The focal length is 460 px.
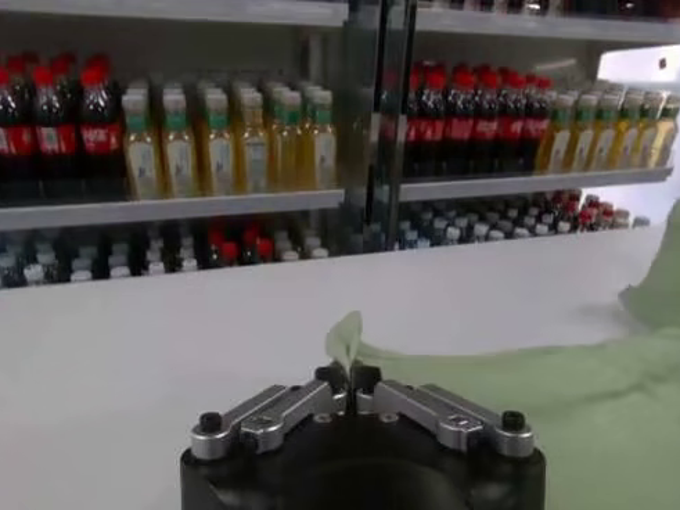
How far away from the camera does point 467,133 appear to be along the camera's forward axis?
1032mm

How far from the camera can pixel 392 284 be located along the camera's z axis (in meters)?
0.47

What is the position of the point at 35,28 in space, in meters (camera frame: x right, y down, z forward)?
(-0.596, -0.442, 0.862)

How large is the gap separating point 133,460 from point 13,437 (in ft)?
0.27

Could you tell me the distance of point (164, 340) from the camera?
36.7 centimetres

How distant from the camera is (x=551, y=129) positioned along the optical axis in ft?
3.64

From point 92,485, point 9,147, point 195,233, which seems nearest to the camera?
point 92,485

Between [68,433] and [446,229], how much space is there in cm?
99.8

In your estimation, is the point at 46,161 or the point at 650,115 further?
the point at 650,115

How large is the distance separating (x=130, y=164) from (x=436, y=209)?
0.76m

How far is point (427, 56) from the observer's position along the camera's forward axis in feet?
3.77

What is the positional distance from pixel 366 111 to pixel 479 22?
0.927 feet

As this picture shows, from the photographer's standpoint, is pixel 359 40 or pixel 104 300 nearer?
pixel 104 300

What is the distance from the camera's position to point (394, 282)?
0.47 meters

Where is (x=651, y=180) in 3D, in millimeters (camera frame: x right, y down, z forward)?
(841, -200, 1253)

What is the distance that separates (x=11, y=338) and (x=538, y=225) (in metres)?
1.19

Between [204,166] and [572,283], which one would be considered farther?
[204,166]

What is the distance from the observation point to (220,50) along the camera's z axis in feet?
3.29

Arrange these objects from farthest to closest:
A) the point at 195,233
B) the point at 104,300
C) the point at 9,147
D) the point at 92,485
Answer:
the point at 195,233
the point at 9,147
the point at 104,300
the point at 92,485

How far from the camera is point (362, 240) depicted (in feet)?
3.13

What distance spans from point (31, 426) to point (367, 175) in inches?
28.18

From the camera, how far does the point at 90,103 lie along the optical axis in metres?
0.79

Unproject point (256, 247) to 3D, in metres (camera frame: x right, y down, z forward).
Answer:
(-0.184, -0.017, 1.000)
